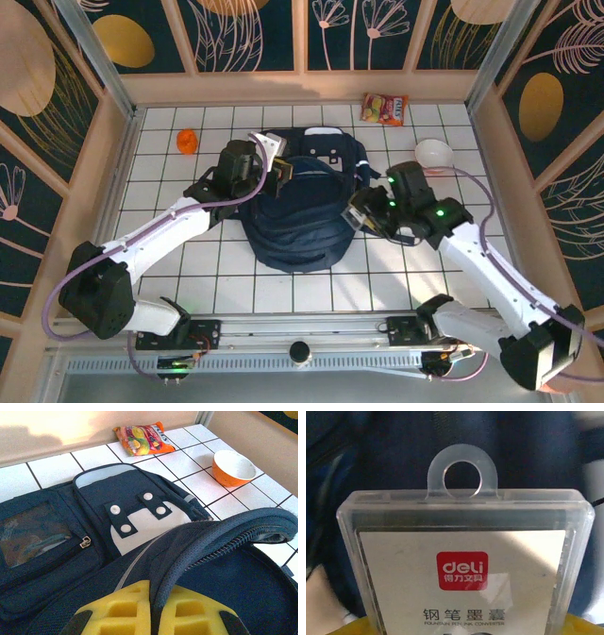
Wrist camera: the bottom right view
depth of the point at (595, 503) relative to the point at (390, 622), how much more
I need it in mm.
141
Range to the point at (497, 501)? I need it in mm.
66
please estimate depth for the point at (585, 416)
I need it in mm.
208
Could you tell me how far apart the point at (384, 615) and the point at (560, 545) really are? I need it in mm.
50
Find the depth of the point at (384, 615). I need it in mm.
78
